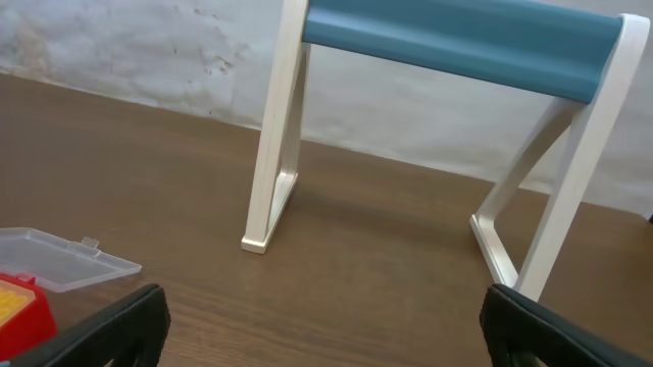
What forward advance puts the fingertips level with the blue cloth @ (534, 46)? 23.4 centimetres
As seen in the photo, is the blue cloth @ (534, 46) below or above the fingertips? Above
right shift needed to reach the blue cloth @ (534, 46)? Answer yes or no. Yes
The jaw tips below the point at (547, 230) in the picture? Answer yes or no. Yes
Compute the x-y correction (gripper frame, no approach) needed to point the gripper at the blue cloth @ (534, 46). 17.3 centimetres to the right, 4.5 centimetres up
